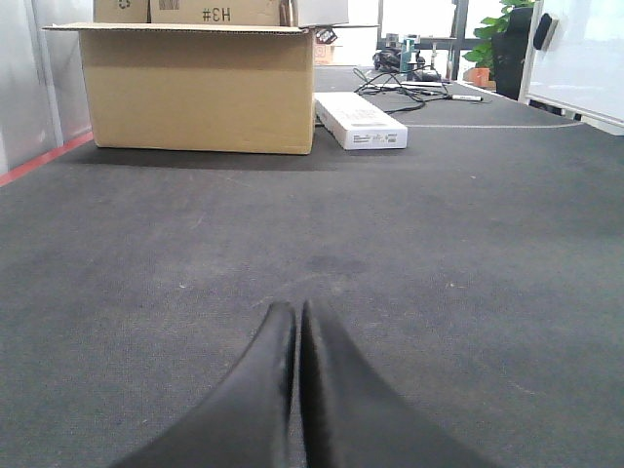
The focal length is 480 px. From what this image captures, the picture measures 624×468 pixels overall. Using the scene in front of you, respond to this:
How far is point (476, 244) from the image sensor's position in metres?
0.601

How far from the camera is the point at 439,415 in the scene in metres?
0.338

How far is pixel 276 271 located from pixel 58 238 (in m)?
0.286

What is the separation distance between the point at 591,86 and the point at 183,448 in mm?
1597

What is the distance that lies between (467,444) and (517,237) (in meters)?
0.370

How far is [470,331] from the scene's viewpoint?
1.406ft

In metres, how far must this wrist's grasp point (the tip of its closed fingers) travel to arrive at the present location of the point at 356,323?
0.330

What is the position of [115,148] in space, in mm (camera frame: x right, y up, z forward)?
(-392, 136, 1025)

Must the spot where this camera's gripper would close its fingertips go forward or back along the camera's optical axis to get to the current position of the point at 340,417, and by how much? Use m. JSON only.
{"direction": "back", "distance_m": 0.050}

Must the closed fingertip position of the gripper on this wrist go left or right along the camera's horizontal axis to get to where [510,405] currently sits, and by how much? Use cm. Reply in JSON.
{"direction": "right", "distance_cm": 14.9}

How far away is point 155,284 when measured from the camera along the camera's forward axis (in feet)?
1.642

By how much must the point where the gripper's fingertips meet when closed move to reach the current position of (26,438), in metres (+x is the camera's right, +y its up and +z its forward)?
(-0.178, -0.116, 0.195)

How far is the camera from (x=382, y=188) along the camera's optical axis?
808 mm

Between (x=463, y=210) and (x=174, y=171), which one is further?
(x=174, y=171)

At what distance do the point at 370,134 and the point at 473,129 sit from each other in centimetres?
37.5

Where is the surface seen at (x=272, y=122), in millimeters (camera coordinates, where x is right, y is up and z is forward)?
(-58, 184, 979)

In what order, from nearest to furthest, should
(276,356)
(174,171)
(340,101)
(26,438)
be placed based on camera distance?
(276,356)
(26,438)
(174,171)
(340,101)

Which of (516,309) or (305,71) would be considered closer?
(516,309)

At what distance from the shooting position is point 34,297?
47.5 cm

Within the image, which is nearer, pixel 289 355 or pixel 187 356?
pixel 289 355

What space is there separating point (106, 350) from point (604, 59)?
1433mm

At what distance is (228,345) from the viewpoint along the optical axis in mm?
407

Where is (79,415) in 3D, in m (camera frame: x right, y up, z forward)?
(-0.152, -0.139, 0.334)

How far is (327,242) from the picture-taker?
60.4 centimetres

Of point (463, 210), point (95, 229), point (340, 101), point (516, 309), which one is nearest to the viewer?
point (516, 309)

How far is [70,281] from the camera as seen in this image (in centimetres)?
50.5

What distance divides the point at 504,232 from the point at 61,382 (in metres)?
0.531
